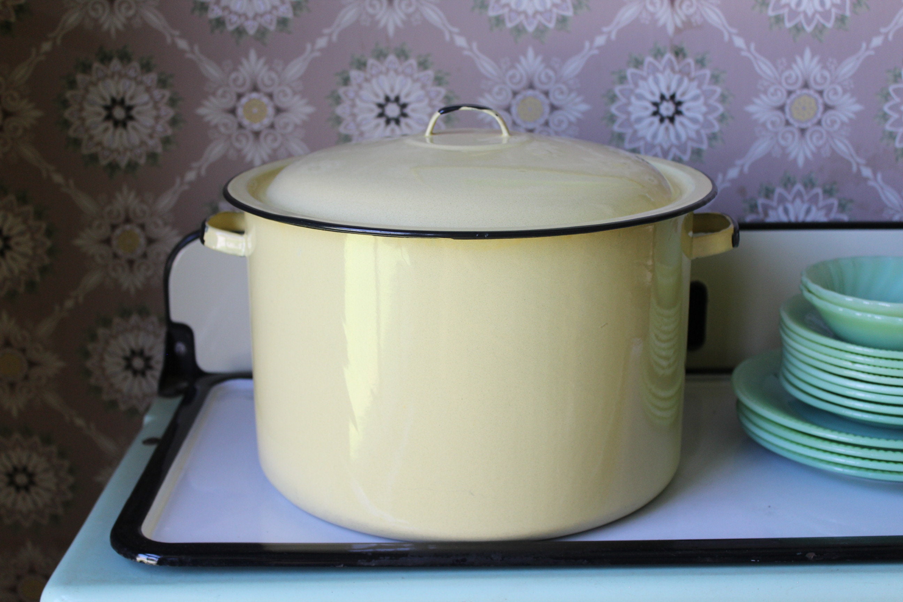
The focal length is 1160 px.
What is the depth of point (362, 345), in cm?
86.4
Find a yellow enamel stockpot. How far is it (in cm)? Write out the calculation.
Position in the image: (468, 329)
Opposite edges: (255, 333), (685, 326)
Apparent size = sqrt((685 - 255)^2 + (333 - 326)^2) = 430 px
Real size: about 32.6 cm
Depth = focal length * real size / apparent size = 1160 * 32.6 / 430 = 87.9 cm
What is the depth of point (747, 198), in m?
1.242
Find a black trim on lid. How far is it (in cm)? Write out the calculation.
Position in the image: (469, 234)
Opposite edges: (230, 202), (714, 195)
Apparent size = sqrt((714 - 230)^2 + (202 - 195)^2) = 484 px
Real size: about 34.3 cm
Depth = focal length * real size / apparent size = 1160 * 34.3 / 484 = 82.2 cm
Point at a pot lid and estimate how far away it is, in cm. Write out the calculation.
Position in the image: (472, 184)
Opposite edges: (226, 188), (711, 184)
Apparent size = sqrt((711 - 226)^2 + (188 - 184)^2) = 485 px
Real size: about 37.1 cm
Depth = focal length * real size / apparent size = 1160 * 37.1 / 485 = 88.7 cm
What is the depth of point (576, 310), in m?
0.854
